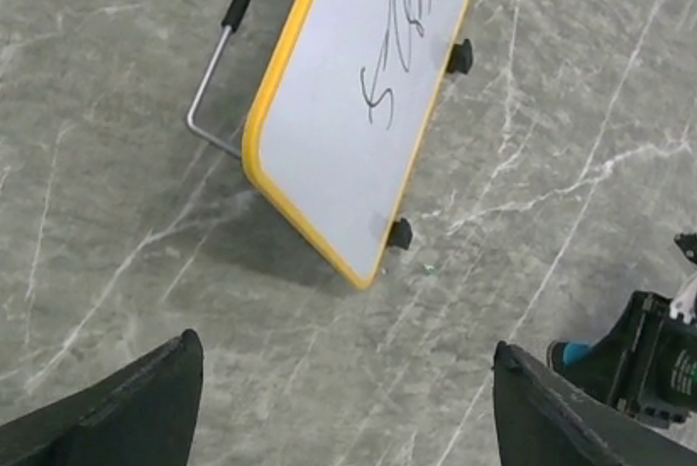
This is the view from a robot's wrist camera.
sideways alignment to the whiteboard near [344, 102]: 1.1 cm left
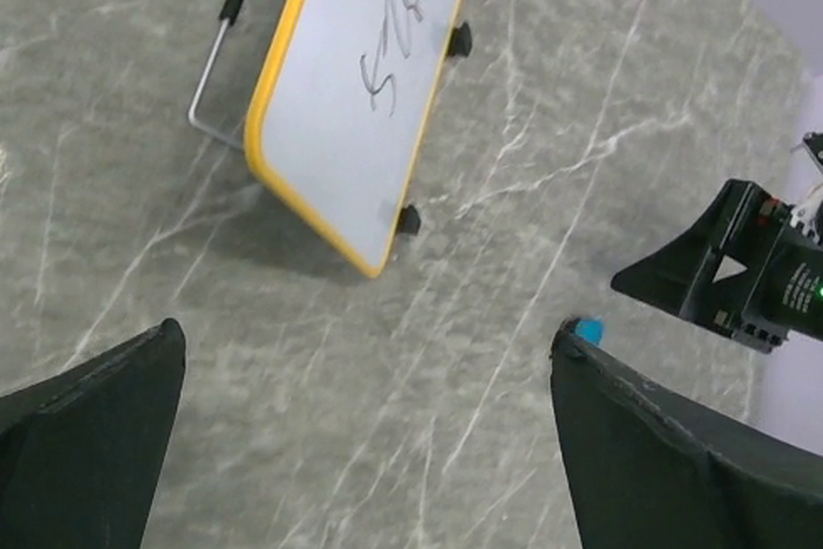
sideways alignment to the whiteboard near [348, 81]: 1.9 cm left
